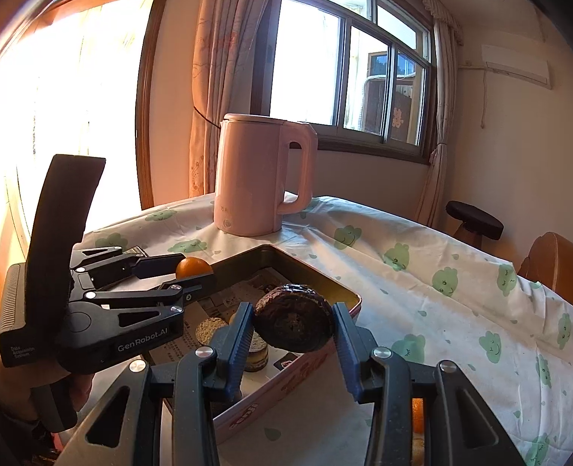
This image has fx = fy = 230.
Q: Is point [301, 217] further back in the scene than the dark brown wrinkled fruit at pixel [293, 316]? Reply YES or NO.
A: YES
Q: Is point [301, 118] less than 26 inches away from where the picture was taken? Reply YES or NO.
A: NO
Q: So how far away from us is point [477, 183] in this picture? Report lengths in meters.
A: The camera is 1.686 meters from point [477, 183].
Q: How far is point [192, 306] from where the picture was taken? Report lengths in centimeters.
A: 24.0 centimeters.
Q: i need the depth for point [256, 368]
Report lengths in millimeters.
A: 176 millimeters or so.
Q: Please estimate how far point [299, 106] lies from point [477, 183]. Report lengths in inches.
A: Straight line: 75.1 inches.
